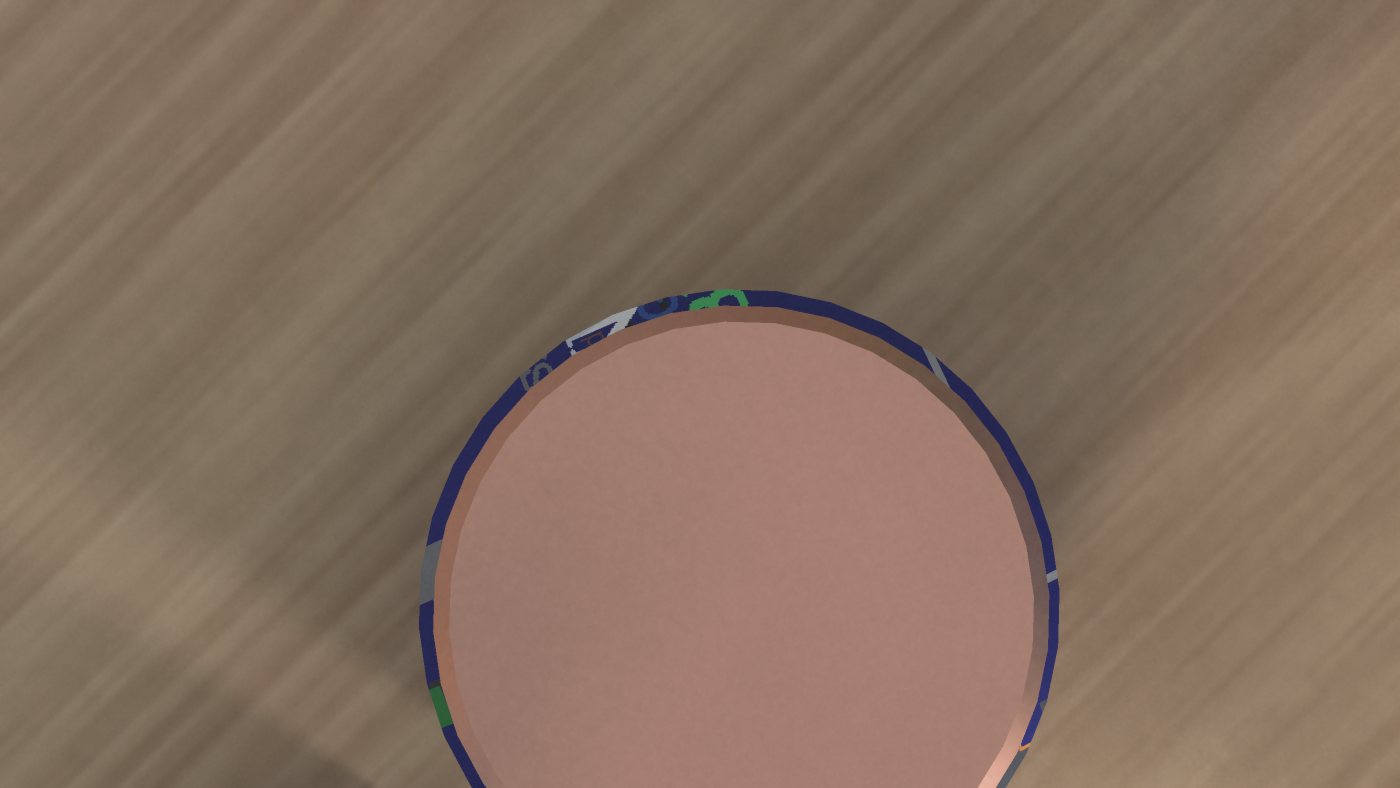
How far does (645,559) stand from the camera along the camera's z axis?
0.40m

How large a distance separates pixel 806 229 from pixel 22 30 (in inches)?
4.75

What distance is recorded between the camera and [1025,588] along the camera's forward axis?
1.299 feet

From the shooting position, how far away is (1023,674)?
1.298 ft

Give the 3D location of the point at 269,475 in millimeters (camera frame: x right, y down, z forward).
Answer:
(-64, 12, 507)

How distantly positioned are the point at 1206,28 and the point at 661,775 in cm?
17.1

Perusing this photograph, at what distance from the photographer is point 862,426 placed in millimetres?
397

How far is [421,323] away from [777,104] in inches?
2.45

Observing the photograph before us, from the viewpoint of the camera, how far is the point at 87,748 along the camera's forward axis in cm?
50.5

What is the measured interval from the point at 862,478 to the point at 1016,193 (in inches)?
4.81

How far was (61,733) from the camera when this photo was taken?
0.51 m

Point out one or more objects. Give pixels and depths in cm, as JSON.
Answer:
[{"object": "jar", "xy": [739, 563], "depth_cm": 39.6}]

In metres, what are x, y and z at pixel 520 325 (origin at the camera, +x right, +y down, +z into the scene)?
(-0.027, -0.010, 0.508)

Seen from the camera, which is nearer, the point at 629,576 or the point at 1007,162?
the point at 629,576

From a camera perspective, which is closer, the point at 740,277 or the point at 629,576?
the point at 629,576

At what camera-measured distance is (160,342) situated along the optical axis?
50.7 centimetres

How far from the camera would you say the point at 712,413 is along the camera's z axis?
0.40 m
